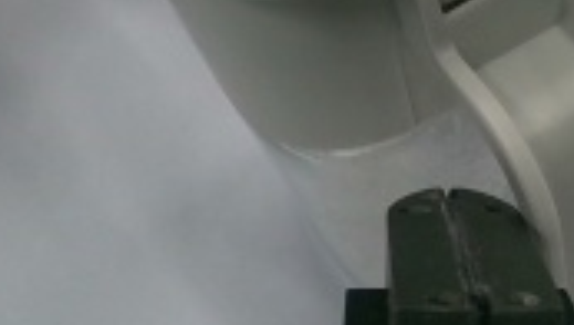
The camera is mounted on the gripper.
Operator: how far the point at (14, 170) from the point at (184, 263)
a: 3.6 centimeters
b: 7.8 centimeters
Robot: b: 7.8 centimeters
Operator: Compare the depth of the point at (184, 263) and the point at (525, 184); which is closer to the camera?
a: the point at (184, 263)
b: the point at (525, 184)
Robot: b: the point at (525, 184)
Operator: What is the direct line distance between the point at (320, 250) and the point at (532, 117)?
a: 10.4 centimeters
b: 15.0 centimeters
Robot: a: 10.4 centimeters
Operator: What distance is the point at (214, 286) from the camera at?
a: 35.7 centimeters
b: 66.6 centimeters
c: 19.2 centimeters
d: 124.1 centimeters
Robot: c: 19.2 centimeters
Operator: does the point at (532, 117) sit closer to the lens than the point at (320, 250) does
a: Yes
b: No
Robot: a: Yes
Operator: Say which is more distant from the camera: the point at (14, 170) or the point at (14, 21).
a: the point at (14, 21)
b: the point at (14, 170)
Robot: a: the point at (14, 21)
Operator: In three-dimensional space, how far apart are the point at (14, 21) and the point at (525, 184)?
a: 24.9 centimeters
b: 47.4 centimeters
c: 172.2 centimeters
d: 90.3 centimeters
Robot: a: 24.9 centimeters
